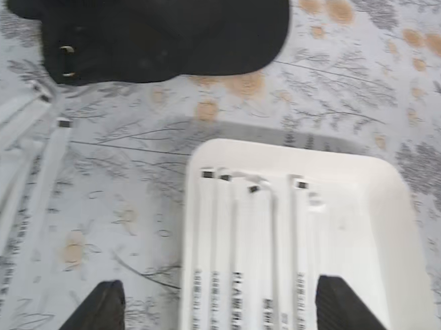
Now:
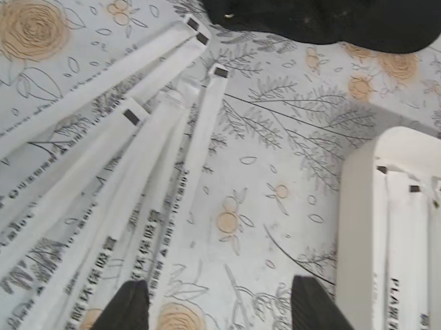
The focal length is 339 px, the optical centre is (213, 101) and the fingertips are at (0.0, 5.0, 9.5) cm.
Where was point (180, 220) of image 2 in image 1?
[23, 260]
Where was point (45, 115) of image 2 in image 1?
out of view
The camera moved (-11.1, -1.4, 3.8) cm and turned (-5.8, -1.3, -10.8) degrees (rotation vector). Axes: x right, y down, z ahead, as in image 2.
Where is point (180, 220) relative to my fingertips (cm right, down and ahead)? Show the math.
In image 1: (23, 260)
Lens distortion: small
Corrected for the turn = (23, 260) rotated by (5.8, 1.3, 10.8) degrees = (17, 183)
Disparity in x = 17 − 180 = -163 px
Pixels from centre = 17 − 213 = -196 px
Depth = (focal length × move right − pixels from centre × move ahead) / disparity = (339 × (-11.1) − (-196) × 3.8) / (-163) = (-3762.9 − (-744.8)) / (-163) = -3018.1 / (-163) = 18.5 cm
Right of the camera ≈ -1.8 cm
Down from the camera ≈ 6.1 cm
Offset = (right, down, depth) − fingertips = (-1.8, 6.1, 18.5) − (0.0, 5.0, 9.5) = (-1.8, 1.1, 9.0) cm
Between the fingers? no
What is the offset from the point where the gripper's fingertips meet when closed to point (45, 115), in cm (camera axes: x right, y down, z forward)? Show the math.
In image 1: out of view, so can't triangulate
Estimated depth ≈ 18.1 cm
Right of the camera = (x − centre x) × depth / focal length = (45 − 213) × 18.1 / 339 = -9.0 cm
Down from the camera = (y − centre y) × depth / focal length = (115 − 101) × 18.1 / 339 = 0.7 cm
Offset = (right, down, depth) − fingertips = (-9.0, 0.7, 18.1) − (0.0, 5.0, 9.5) = (-9.0, -4.3, 8.6) cm
Between the fingers? no
